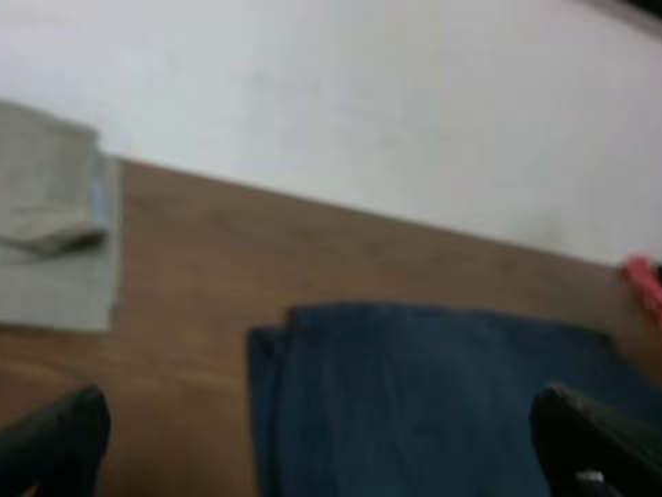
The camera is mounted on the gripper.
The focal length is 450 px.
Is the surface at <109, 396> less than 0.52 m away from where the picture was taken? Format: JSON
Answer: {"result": true}
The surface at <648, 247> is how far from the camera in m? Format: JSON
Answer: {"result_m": 0.816}
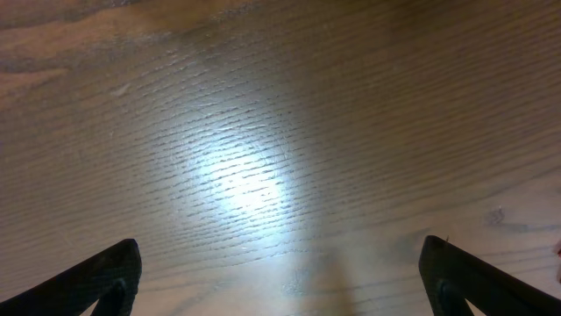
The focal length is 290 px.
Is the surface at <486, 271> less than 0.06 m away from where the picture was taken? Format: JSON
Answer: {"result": false}
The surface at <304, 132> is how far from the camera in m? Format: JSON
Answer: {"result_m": 0.174}
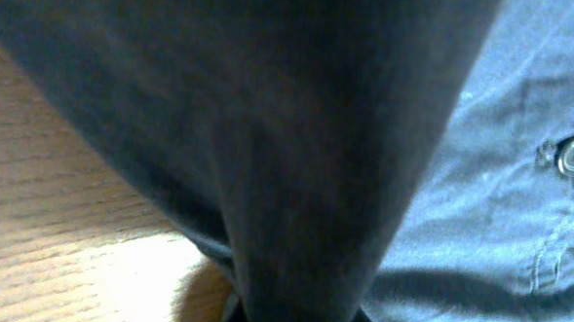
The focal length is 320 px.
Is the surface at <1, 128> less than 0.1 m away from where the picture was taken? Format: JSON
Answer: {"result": true}
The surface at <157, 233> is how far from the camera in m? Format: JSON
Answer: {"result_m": 0.087}
